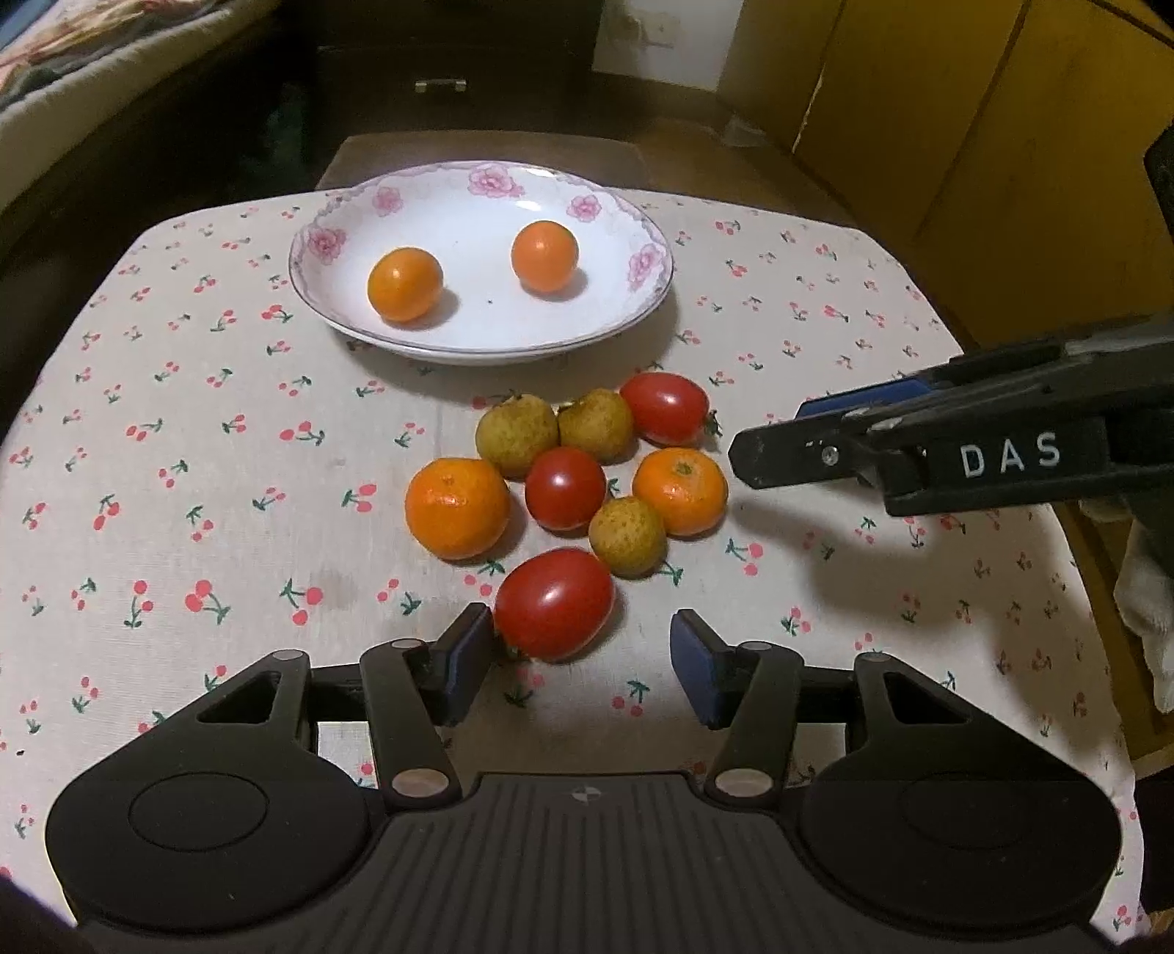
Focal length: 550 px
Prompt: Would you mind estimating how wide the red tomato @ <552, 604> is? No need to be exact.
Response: Around 4 cm across.

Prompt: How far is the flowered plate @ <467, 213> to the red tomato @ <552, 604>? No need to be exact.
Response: Straight line: 25 cm.

